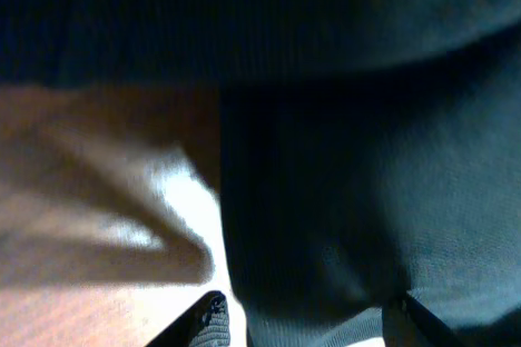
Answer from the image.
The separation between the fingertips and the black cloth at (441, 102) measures 0.063 m.
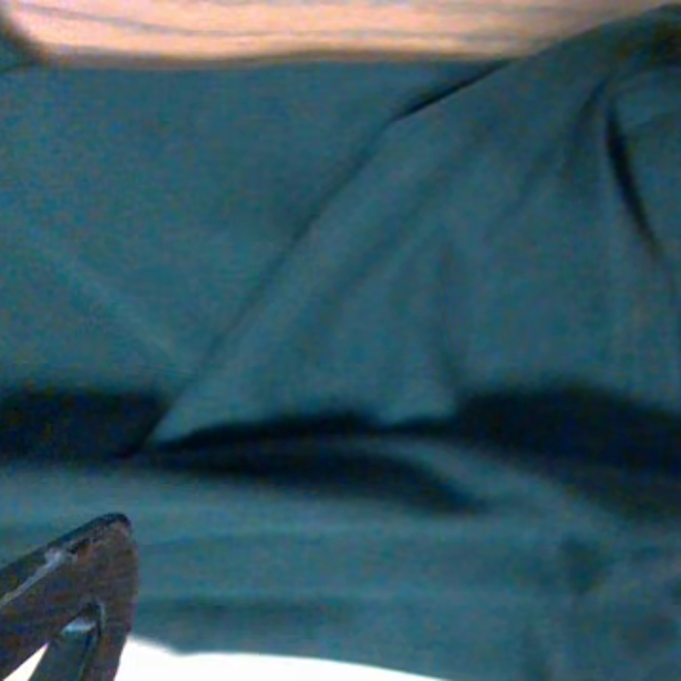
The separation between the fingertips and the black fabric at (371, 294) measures 0.156 m.
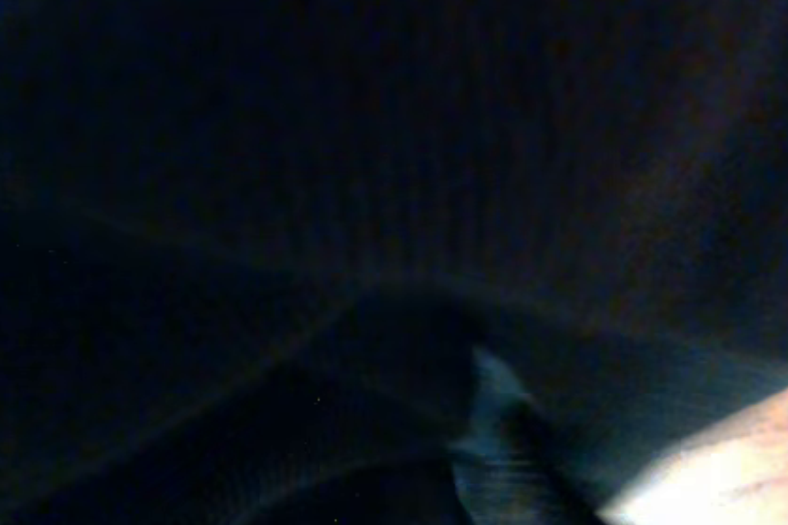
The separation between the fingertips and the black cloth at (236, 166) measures 0.053 m.
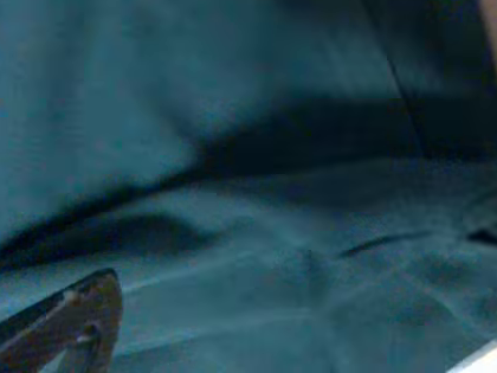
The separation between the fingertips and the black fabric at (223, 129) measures 0.087 m.
